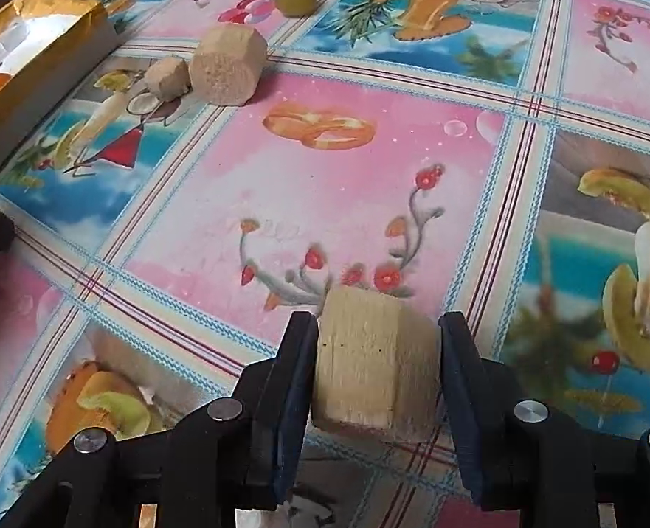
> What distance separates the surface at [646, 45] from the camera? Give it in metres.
0.187 m
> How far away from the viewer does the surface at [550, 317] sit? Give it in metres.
0.131 m
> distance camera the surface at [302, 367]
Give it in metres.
0.101 m
